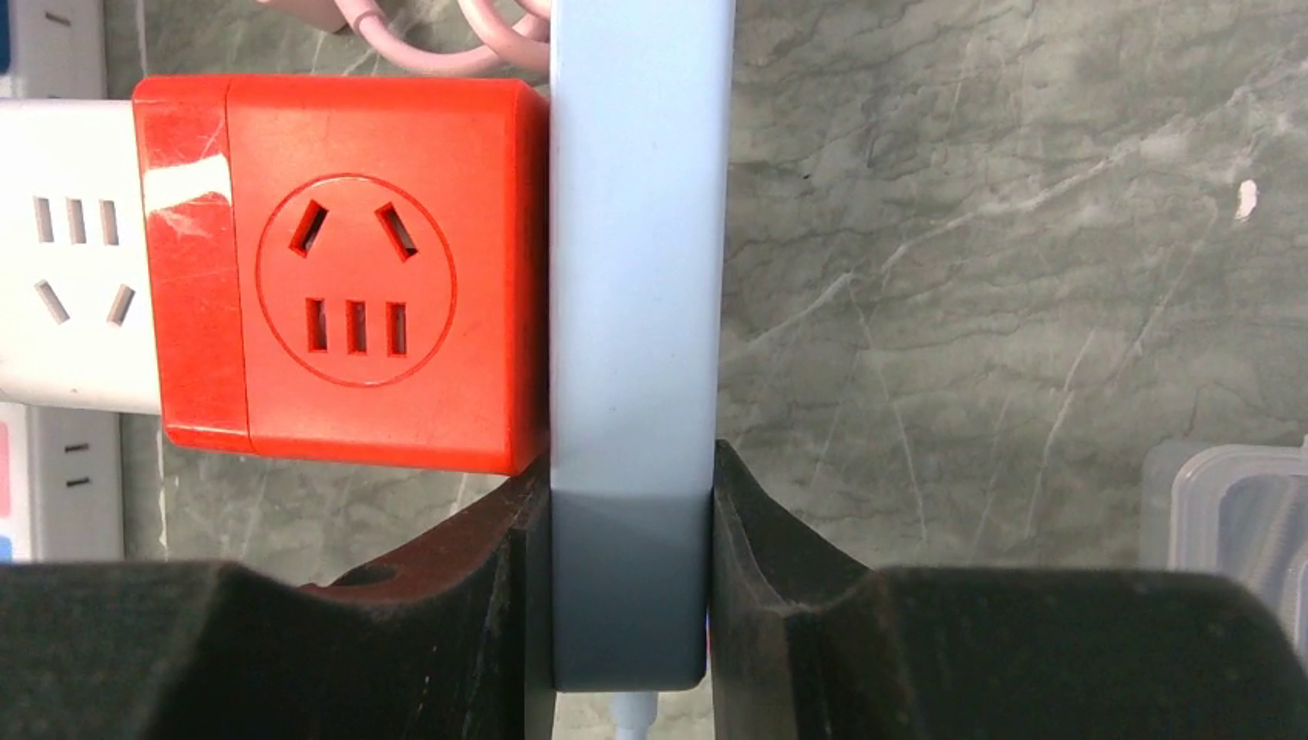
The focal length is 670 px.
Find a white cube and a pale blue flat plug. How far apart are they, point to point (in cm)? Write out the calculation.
White cube: pixel (70, 293), depth ≈ 11.4 cm
Pale blue flat plug: pixel (637, 293), depth ≈ 10.2 cm
Offset across the image ≈ 9.9 cm
Depth offset = 11.4 − 10.2 = 1.2 cm
Total distance = √(offset across the image² + depth offset²) = √(9.9² + 1.2²) = 10.0 cm
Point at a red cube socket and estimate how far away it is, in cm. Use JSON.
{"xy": [363, 278], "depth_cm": 9.8}
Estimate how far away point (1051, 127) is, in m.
0.153
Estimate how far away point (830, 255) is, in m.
0.171
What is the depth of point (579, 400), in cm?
10.6
